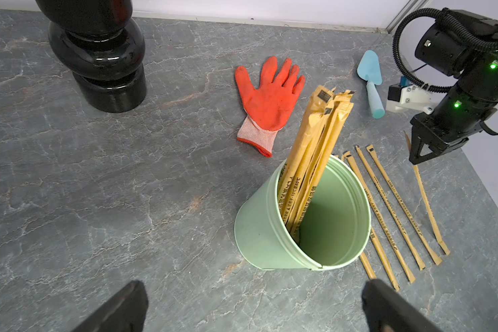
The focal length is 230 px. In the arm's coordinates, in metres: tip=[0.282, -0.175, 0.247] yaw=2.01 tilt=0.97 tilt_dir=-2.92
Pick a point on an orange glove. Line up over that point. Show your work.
Orange glove: at (268, 102)
Where the gripper would land: (196, 289)
Gap right in the picture ≈ 0.102 m
Gap up in the picture ≈ 0.300 m
Picture right, in the arm's axes = (cos(yaw), sin(yaw)) = (cos(2.01), sin(2.01)) = (-0.425, 0.905)
Picture up, in the arm's axes = (-sin(yaw), cos(yaw)) = (-0.905, -0.425)
Move = gap right × picture right + gap up × picture up = 0.102 × (-0.425, 0.905) + 0.300 × (-0.905, -0.425) = (-0.315, -0.035) m
Target = tip + move = (0.282, -0.175) + (-0.315, -0.035) = (-0.033, -0.210) m
Distance to move = √((-0.315)² + (-0.035)²) = 0.317 m
Lined up before the move (within 0.02 m)? 0.317 ≥ 0.02, so no
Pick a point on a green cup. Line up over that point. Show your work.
Green cup: at (335, 224)
Where the gripper would land: (196, 289)
Gap right in the picture ≈ 0.143 m
Gap up in the picture ≈ 0.064 m
Picture right, in the arm's axes = (cos(yaw), sin(yaw)) = (cos(2.01), sin(2.01)) = (-0.425, 0.905)
Picture up, in the arm's axes = (-sin(yaw), cos(yaw)) = (-0.905, -0.425)
Move = gap right × picture right + gap up × picture up = 0.143 × (-0.425, 0.905) + 0.064 × (-0.905, -0.425) = (-0.119, 0.102) m
Target = tip + move = (0.282, -0.175) + (-0.119, 0.102) = (0.163, -0.073) m
Distance to move = √((-0.119)² + 0.102²) = 0.157 m
Lined up before the move (within 0.02 m)? 0.157 ≥ 0.02, so no
